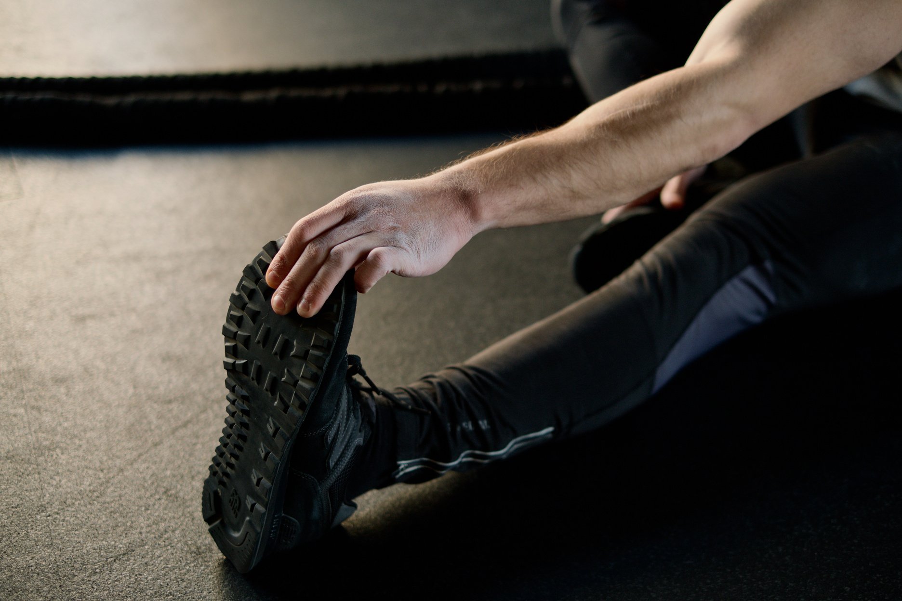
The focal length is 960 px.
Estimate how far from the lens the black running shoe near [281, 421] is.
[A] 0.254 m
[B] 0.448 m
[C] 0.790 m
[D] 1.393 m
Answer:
[C] 0.790 m
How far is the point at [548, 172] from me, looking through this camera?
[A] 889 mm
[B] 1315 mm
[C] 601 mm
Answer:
[A] 889 mm
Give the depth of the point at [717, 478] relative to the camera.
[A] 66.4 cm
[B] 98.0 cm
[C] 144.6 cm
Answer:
[B] 98.0 cm
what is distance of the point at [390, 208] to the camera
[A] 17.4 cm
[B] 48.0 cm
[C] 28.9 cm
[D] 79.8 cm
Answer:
[D] 79.8 cm
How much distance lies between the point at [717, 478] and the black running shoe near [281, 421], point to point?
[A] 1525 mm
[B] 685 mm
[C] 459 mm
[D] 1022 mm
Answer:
[C] 459 mm
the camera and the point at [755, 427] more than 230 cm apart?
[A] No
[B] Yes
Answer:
[A] No
